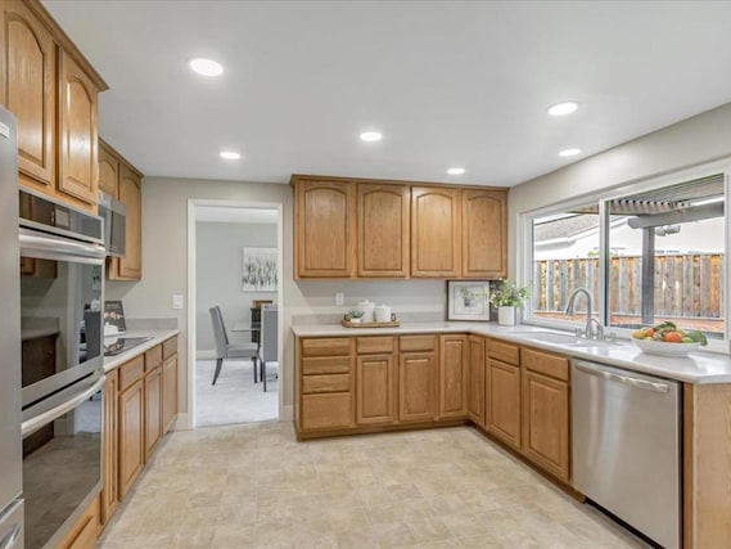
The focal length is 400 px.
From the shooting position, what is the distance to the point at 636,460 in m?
2.10

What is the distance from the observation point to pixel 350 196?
3.75m

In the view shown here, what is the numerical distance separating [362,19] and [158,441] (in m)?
3.23

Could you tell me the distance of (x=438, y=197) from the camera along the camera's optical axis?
4016 millimetres

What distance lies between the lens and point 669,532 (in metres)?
1.92

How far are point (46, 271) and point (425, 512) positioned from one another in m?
2.25

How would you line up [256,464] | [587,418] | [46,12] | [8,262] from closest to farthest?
[8,262] < [46,12] < [587,418] < [256,464]

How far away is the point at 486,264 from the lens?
4143 millimetres

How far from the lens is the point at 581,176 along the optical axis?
327 centimetres

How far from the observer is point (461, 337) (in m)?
3.69

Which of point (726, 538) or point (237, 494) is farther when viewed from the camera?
point (237, 494)

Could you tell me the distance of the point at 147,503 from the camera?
2379mm

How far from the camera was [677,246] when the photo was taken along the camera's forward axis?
2710 millimetres

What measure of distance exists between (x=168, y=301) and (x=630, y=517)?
12.1ft

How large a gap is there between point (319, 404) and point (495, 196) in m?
2.72

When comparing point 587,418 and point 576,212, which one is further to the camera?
point 576,212

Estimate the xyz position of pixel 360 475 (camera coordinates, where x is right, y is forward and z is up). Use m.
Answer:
(-0.04, 2.78, -1.40)

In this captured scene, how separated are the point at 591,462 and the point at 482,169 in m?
2.34

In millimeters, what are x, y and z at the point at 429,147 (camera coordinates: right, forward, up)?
(467, 2936, 932)

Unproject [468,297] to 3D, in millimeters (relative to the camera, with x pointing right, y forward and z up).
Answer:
(1090, 4283, -246)

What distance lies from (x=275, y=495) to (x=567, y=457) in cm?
185

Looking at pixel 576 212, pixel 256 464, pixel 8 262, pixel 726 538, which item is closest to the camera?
pixel 8 262

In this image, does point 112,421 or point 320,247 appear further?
point 320,247
